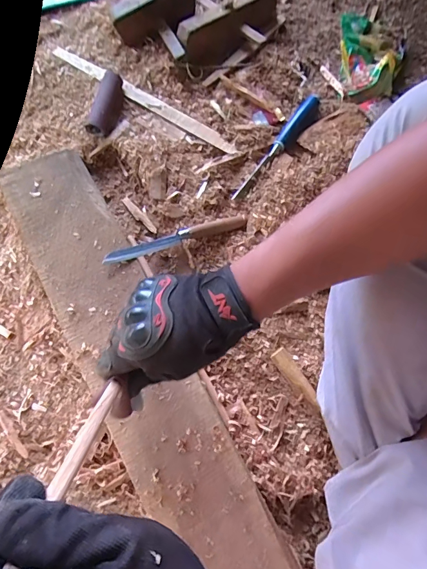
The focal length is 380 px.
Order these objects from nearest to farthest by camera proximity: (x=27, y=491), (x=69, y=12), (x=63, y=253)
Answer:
(x=27, y=491)
(x=63, y=253)
(x=69, y=12)

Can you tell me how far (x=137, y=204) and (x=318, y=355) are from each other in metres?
0.34

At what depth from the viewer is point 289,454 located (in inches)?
19.34

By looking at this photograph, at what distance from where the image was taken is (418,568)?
305mm

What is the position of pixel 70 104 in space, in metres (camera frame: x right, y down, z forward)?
(-0.230, -0.290, 0.608)

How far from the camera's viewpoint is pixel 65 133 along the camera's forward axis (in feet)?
1.94

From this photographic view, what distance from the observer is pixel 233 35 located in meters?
0.64

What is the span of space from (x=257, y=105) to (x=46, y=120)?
0.34 metres

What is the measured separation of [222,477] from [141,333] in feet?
0.70

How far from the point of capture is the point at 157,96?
0.62 meters

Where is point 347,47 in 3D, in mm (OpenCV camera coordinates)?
(230, -406, 646)

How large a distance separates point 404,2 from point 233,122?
16.91 inches

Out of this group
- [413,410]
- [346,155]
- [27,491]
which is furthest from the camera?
[346,155]

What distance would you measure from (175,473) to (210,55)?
2.116 feet

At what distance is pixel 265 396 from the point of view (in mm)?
504

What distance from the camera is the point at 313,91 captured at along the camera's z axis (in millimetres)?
636

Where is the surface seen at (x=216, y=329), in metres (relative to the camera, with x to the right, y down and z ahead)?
(0.002, 0.039, 0.323)

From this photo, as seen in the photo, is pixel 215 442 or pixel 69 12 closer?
pixel 215 442

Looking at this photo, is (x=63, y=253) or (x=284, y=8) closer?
(x=63, y=253)

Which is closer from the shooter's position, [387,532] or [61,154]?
[387,532]

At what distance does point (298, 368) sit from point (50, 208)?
1.307 ft

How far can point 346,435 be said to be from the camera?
43.0cm

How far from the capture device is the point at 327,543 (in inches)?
14.38
